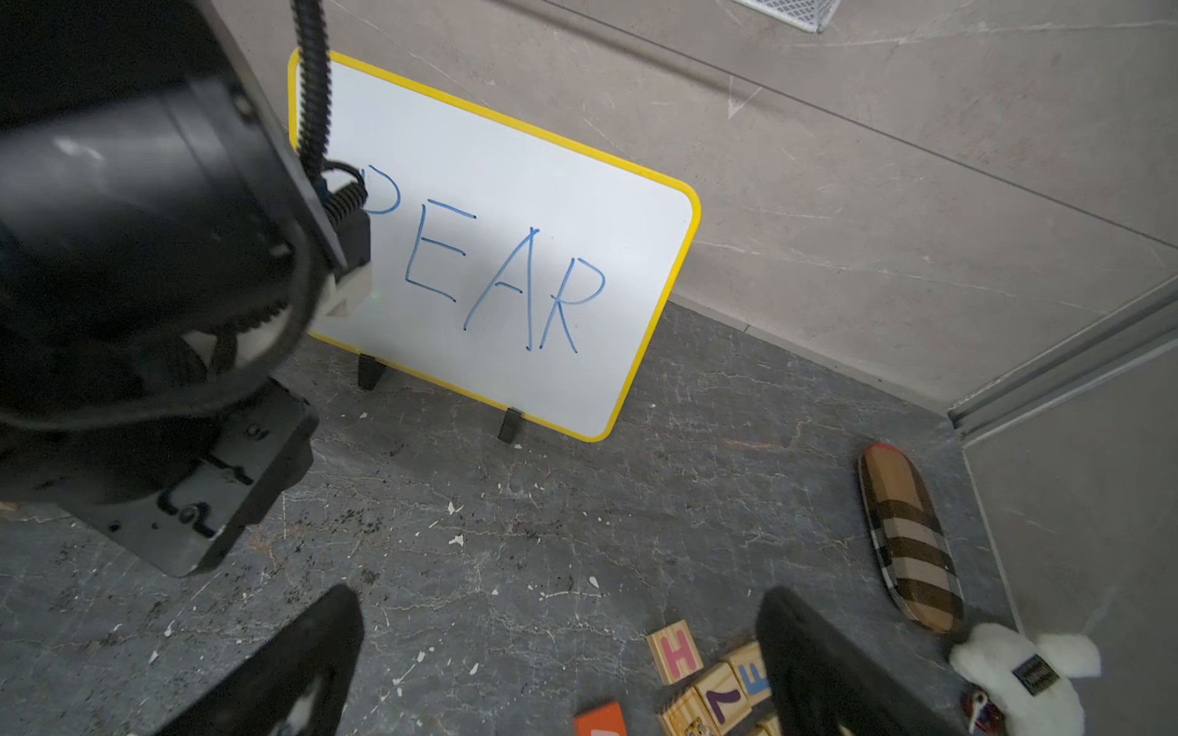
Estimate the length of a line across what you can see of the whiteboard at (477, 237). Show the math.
Real span: about 21.1 cm
Opposite edges: (425, 378), (521, 122)
Span in pixels = sqrt((521 - 425)^2 + (378 - 122)^2) = 273 px
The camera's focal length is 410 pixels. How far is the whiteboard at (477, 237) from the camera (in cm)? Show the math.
Depth = focal length * real span / span in pixels = 410 * 21.1 / 273 = 31.7 cm
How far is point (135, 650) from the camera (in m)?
0.249
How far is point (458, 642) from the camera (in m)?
0.286
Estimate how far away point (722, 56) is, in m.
0.383
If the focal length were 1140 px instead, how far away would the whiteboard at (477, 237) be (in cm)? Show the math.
Depth = focal length * real span / span in pixels = 1140 * 21.1 / 273 = 88.1 cm
